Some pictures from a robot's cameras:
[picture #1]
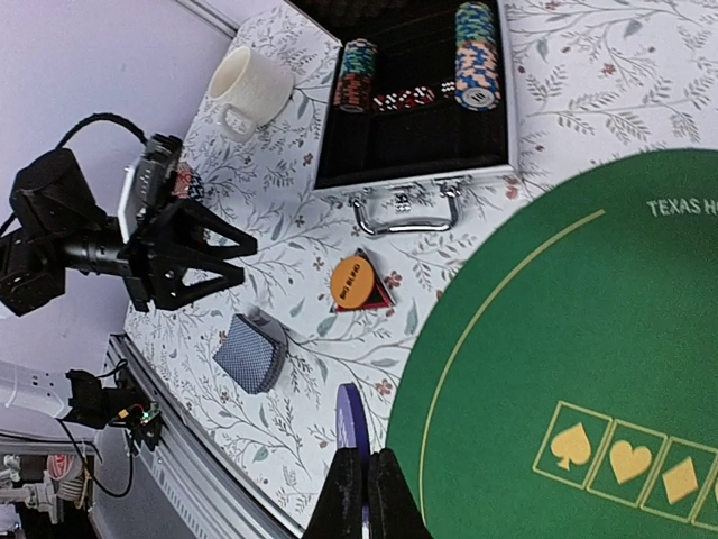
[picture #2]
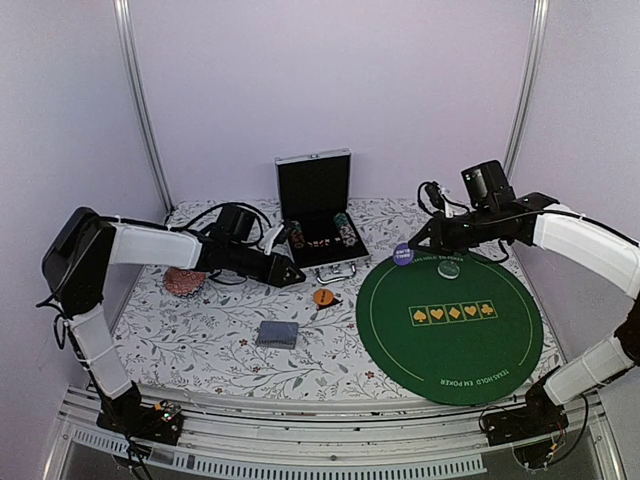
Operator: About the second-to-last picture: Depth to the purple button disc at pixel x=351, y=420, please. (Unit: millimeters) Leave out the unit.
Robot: 101
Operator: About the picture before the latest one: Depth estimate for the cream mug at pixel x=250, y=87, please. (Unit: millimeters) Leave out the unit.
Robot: 453
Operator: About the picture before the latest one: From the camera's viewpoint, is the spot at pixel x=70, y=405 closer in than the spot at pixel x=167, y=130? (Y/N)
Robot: Y
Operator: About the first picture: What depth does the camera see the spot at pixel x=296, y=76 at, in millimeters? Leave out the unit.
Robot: 507
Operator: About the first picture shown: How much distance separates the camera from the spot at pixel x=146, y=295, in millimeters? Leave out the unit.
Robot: 281
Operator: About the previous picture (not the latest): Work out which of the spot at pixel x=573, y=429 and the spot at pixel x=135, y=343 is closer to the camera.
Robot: spot at pixel x=573, y=429
